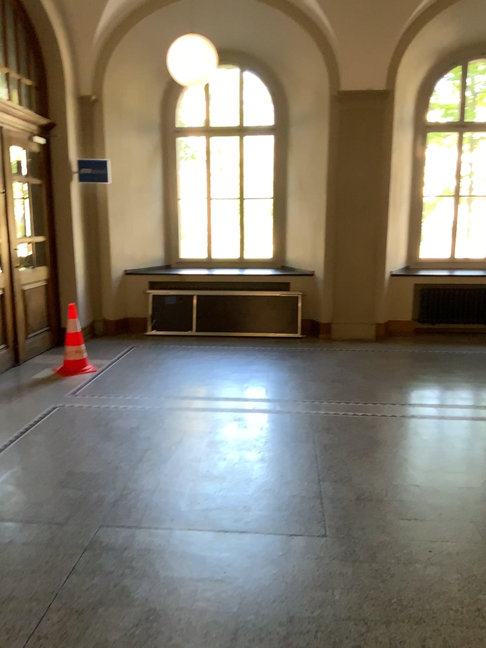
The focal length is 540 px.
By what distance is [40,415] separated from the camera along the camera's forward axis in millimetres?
4461

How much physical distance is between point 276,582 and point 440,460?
1732mm

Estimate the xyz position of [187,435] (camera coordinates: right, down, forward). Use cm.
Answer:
(-41, 90, 408)

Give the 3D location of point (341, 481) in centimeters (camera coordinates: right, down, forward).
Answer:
(62, 103, 337)

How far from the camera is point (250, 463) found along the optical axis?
3.62 metres

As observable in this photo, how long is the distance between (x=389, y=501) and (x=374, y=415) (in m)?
1.43

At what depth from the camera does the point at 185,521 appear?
291cm

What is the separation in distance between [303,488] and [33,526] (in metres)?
1.55

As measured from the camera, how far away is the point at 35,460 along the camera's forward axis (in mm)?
3637

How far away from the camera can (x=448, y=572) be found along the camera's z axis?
2.50 m

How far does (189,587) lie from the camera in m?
2.39

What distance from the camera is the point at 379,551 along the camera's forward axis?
8.69 ft

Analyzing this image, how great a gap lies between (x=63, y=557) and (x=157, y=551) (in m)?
0.45

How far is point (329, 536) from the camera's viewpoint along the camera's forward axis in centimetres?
278

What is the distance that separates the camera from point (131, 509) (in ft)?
9.99

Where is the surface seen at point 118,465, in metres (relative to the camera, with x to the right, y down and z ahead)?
(-0.82, 0.99, 3.57)
